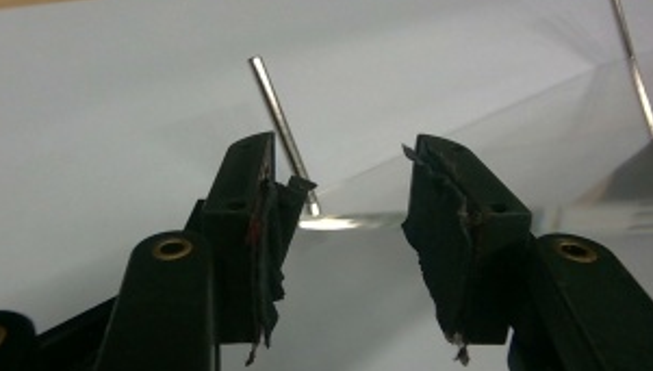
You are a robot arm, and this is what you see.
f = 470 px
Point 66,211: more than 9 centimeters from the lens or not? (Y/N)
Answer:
Y
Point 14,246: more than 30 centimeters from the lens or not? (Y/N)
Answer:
N
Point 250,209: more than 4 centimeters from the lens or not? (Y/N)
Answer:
Y
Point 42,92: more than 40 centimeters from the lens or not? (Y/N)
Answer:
N
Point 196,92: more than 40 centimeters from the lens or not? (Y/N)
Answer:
N
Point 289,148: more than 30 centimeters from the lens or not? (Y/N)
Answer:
N
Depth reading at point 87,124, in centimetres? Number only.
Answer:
20.7
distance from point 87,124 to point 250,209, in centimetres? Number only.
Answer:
16.7
